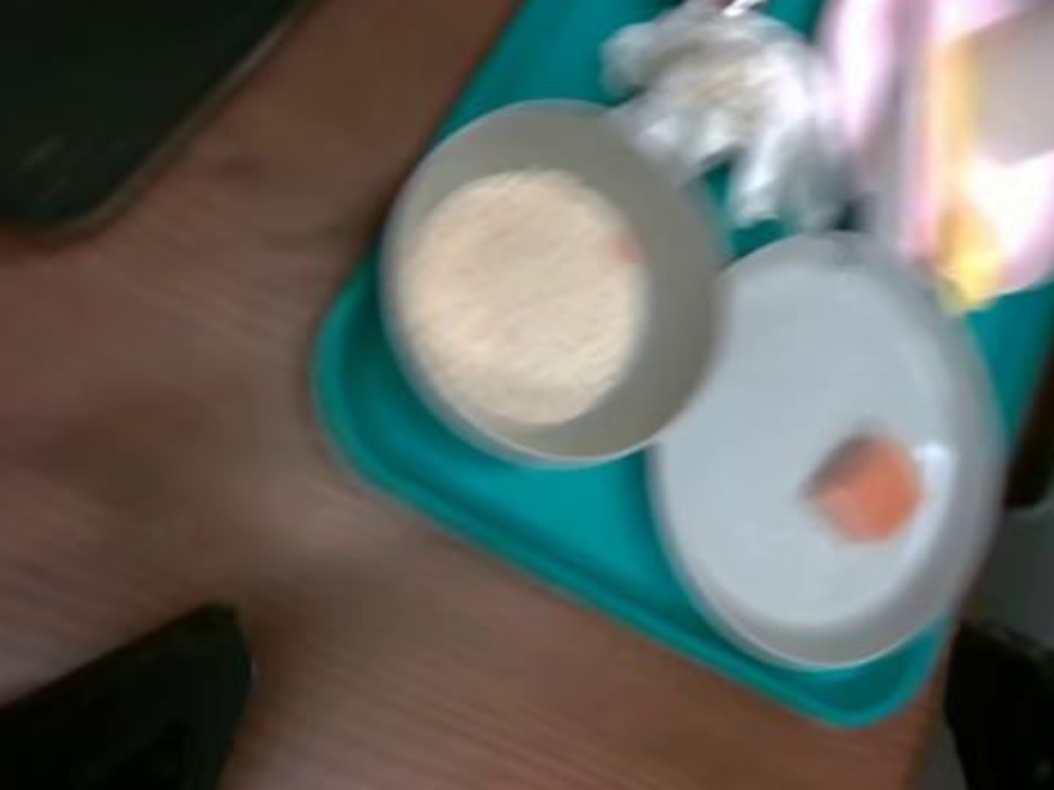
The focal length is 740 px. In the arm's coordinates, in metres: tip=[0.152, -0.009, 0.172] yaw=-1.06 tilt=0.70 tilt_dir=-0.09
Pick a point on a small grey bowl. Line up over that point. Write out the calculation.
Small grey bowl: pixel (684, 314)
Going straight down, the gripper lands at: (372, 522)
Gap right in the picture ≈ 0.106 m
Gap up in the picture ≈ 0.078 m
Picture right, in the arm's axes = (cos(yaw), sin(yaw)) = (cos(-1.06), sin(-1.06)) = (0.489, -0.872)
Picture up, in the arm's axes = (-sin(yaw), cos(yaw)) = (0.872, 0.489)
Move = gap right × picture right + gap up × picture up = 0.106 × (0.489, -0.872) + 0.078 × (0.872, 0.489) = (0.120, -0.054) m
Goal = tip + move = (0.152, -0.009) + (0.120, -0.054) = (0.272, -0.063) m
Length of the move = √(0.120² + (-0.054)²) = 0.132 m
Lined up to begin with (within 0.02 m)? 0.132 ≥ 0.02, so no
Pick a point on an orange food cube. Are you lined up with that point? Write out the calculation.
Orange food cube: pixel (866, 489)
Going straight down, the gripper lands at: (372, 522)
Gap right in the picture ≈ 0.198 m
Gap up in the picture ≈ 0.012 m
Picture right, in the arm's axes = (cos(yaw), sin(yaw)) = (cos(-1.06), sin(-1.06)) = (0.489, -0.872)
Picture up, in the arm's axes = (-sin(yaw), cos(yaw)) = (0.872, 0.489)
Move = gap right × picture right + gap up × picture up = 0.198 × (0.489, -0.872) + 0.012 × (0.872, 0.489) = (0.107, -0.167) m
Goal = tip + move = (0.152, -0.009) + (0.107, -0.167) = (0.259, -0.176) m
Length of the move = √(0.107² + (-0.167)²) = 0.198 m
Lined up (within 0.02 m)? 0.198 ≥ 0.02, so no
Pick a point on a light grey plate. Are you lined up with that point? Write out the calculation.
Light grey plate: pixel (780, 382)
Going straight down, the gripper lands at: (372, 522)
Gap right in the picture ≈ 0.168 m
Gap up in the picture ≈ 0.057 m
Picture right, in the arm's axes = (cos(yaw), sin(yaw)) = (cos(-1.06), sin(-1.06)) = (0.489, -0.872)
Picture up, in the arm's axes = (-sin(yaw), cos(yaw)) = (0.872, 0.489)
Move = gap right × picture right + gap up × picture up = 0.168 × (0.489, -0.872) + 0.057 × (0.872, 0.489) = (0.132, -0.119) m
Goal = tip + move = (0.152, -0.009) + (0.132, -0.119) = (0.284, -0.128) m
Length of the move = √(0.132² + (-0.119)²) = 0.178 m
Lined up (within 0.02 m)? 0.178 ≥ 0.02, so no
